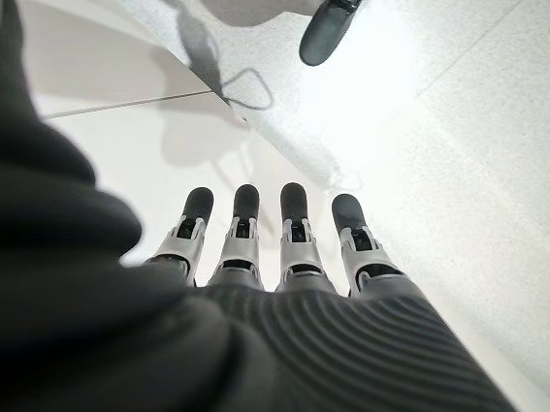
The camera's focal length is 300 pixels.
How far is the surface at (384, 159) away from the surface at (546, 378)? No need to be exact. Use a full sentence. A straight line from the surface at (384, 159) to the surface at (546, 378) would be 562 millimeters long.
In this picture, how far from the camera is the surface at (134, 143)? No need to be exact. Use a full sentence. The surface at (134, 143) lies at roughly 206 millimeters from the camera.
I need to know which of the surface at (384, 159) and the surface at (41, 80) is farther from the camera. Use a full sentence. In terms of distance to the camera, between the surface at (384, 159) and the surface at (41, 80) the larger belongs to the surface at (384, 159).
closest to cam between the surface at (328, 19) and the surface at (546, 378)? Use a full sentence. Comparing the surface at (328, 19) with the surface at (546, 378), the nearer to the camera is the surface at (328, 19).
Say the depth of the surface at (457, 268). No need to be exact. Use a full sentence. In camera coordinates, the surface at (457, 268) has a depth of 668 millimeters.
